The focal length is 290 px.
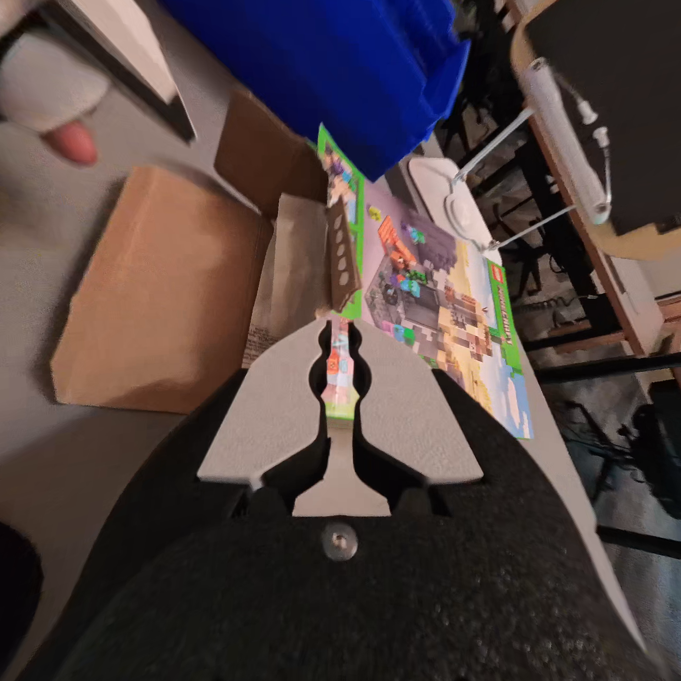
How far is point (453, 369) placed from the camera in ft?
0.75

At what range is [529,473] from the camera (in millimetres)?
64

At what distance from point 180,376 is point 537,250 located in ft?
7.93

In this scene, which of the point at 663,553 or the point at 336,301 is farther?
the point at 663,553

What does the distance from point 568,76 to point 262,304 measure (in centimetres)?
45.0

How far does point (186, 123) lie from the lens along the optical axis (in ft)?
0.41

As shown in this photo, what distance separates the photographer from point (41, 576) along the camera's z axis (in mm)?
144

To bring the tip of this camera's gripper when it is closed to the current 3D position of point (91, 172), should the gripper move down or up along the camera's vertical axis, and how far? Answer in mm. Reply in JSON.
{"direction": "up", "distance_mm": 112}

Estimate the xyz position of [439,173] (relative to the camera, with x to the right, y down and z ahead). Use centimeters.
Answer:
(17.3, -29.1, 49.8)

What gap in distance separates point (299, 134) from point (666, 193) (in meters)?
0.42

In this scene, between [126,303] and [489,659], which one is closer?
[489,659]

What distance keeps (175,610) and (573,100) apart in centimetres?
53.7

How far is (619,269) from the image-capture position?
1.32 m

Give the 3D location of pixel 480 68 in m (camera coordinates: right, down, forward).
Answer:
(0.797, -1.546, 1.623)

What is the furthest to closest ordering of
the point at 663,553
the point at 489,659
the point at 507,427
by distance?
the point at 663,553
the point at 507,427
the point at 489,659

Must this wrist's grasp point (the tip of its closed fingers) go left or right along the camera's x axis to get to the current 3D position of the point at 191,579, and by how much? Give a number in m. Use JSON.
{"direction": "left", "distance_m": 0.024}

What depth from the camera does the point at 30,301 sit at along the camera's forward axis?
0.17 m

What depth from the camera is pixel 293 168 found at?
0.738ft

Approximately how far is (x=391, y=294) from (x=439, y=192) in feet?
1.21

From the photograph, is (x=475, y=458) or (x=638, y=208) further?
(x=638, y=208)

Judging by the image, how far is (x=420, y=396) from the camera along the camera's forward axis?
85 millimetres

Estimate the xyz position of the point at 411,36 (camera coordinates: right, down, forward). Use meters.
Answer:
(0.092, -0.396, 0.371)

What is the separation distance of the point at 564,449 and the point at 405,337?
0.49 m

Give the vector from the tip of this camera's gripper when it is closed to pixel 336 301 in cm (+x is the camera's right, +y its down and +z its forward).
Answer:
(-0.3, -1.4, 2.0)

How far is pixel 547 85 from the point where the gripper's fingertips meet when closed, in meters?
0.43

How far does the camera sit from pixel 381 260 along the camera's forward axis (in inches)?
8.42

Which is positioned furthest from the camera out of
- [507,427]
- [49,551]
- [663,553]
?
[663,553]
